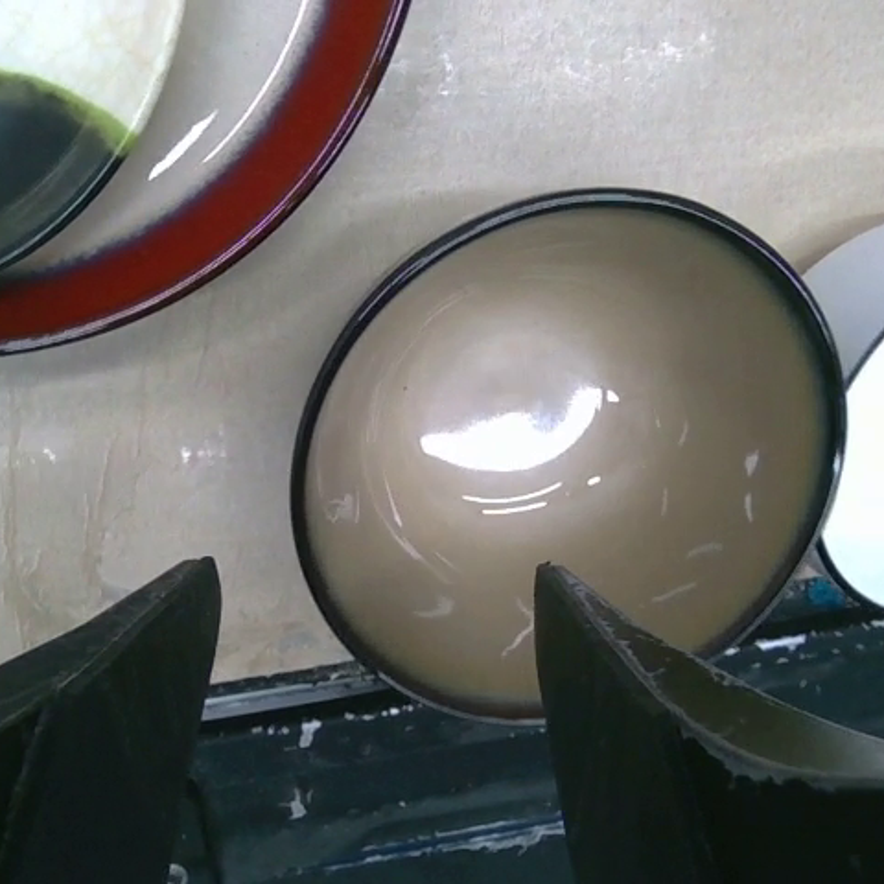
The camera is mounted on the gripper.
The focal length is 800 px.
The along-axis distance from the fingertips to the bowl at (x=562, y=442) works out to 8.1 centimeters.
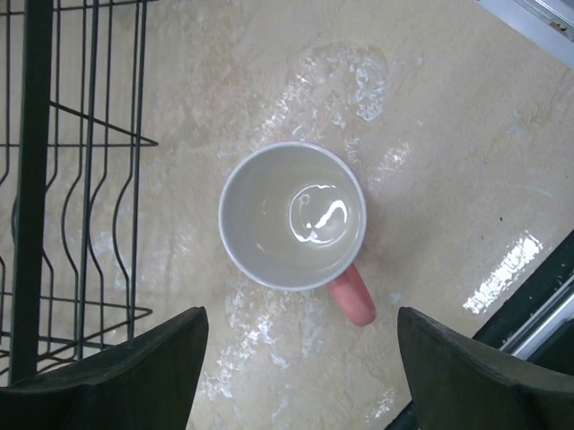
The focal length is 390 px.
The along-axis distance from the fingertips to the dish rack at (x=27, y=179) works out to 6.6 centimeters.
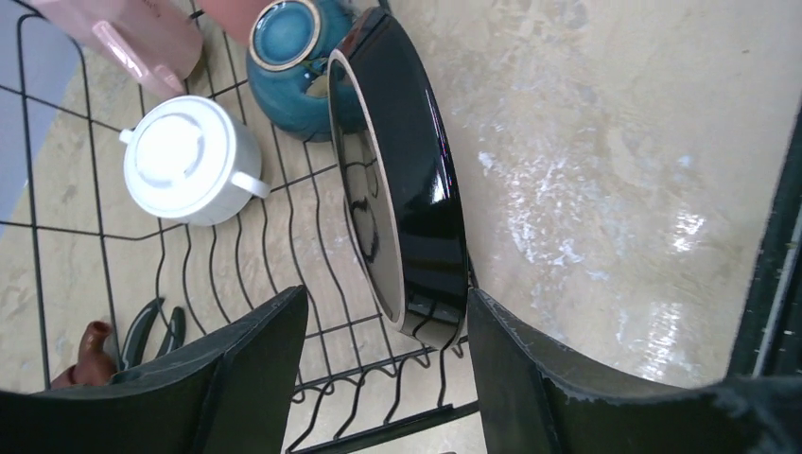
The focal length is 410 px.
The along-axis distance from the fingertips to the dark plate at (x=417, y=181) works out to 4.8 centimeters.
